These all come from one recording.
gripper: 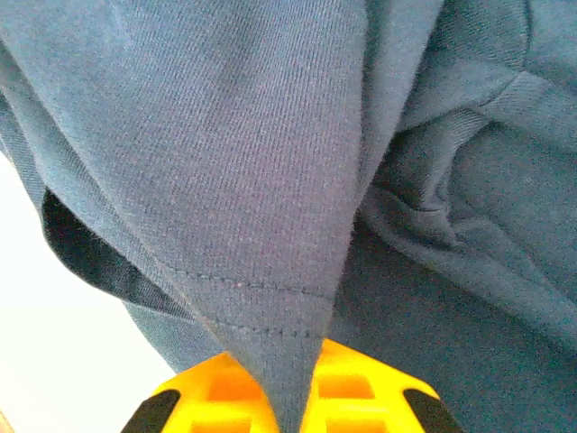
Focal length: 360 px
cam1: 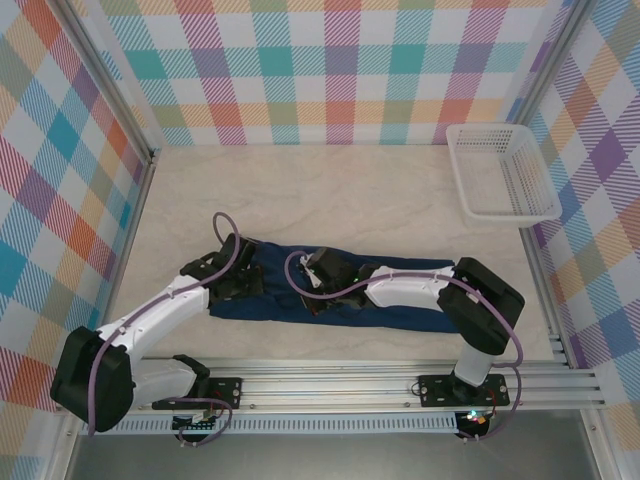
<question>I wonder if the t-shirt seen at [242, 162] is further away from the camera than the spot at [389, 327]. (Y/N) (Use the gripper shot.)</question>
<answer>N</answer>
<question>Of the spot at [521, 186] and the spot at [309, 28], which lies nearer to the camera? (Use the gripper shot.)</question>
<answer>the spot at [309, 28]</answer>
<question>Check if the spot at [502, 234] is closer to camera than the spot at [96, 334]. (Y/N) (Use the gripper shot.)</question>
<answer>Y</answer>
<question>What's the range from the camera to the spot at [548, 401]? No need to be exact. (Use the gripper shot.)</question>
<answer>9 cm</answer>
